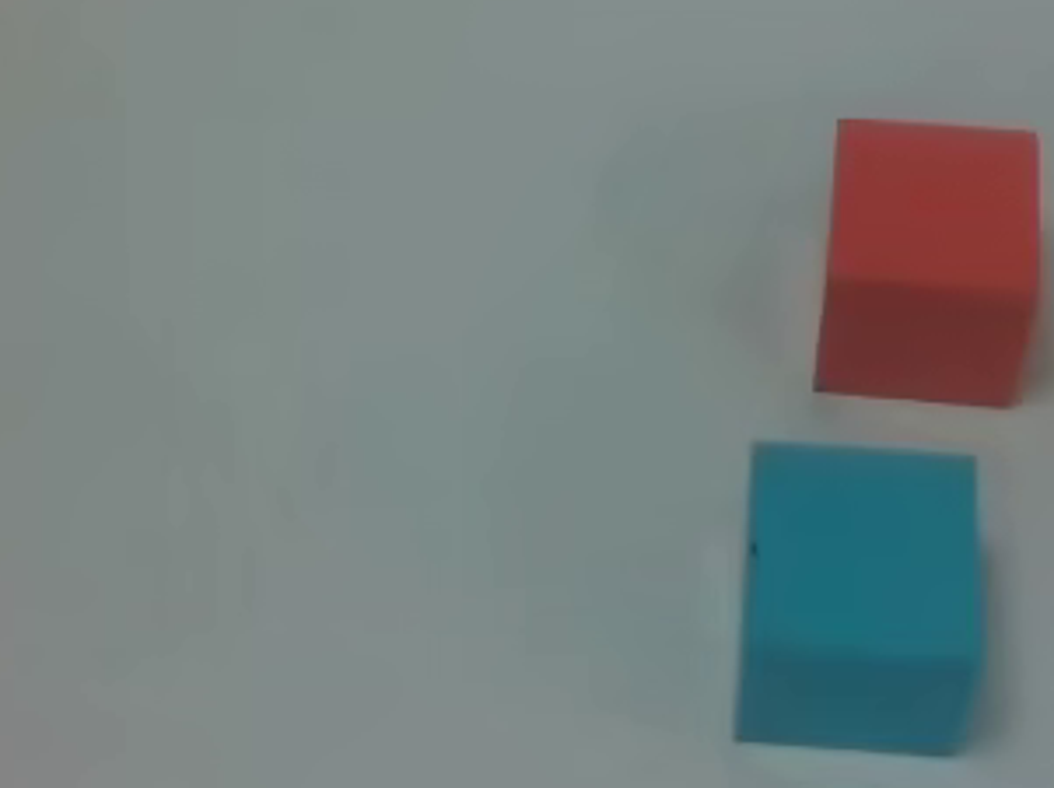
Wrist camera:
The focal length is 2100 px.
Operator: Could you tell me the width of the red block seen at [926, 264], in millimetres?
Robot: 38 millimetres.
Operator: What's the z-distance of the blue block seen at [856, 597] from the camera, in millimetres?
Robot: 349 millimetres.
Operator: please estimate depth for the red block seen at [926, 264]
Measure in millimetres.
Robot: 385 millimetres.
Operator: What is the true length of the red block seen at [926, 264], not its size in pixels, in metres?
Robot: 0.054 metres.
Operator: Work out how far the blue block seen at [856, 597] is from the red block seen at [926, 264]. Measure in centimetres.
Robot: 6.9 centimetres.
